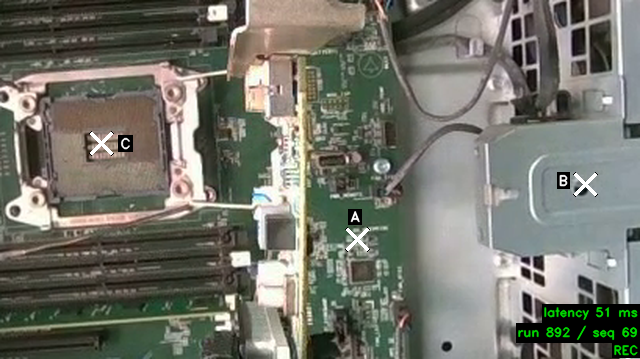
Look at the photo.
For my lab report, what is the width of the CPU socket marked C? 3.4 inches
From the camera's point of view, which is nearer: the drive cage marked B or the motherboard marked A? The drive cage
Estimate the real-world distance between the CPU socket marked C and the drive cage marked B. 8.2 inches
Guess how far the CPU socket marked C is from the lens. 11.8 inches
